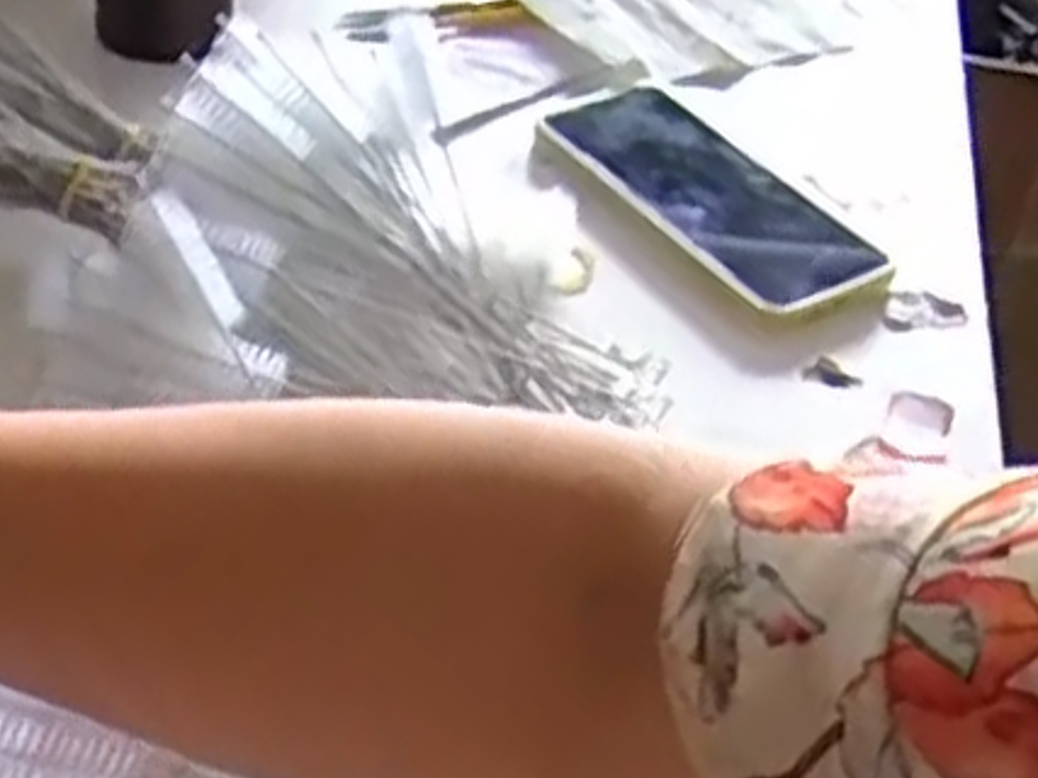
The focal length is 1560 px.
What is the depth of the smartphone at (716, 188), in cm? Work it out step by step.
Opposite edges: (586, 100), (846, 298)
Physical size across the line of sight ~ 14.5 cm
Apparent size = sqrt((846 - 586)**2 + (298 - 100)**2) = 327 px
Distance = focal length * physical size / apparent size = 1560 * 14.5 / 327 = 69.2 cm
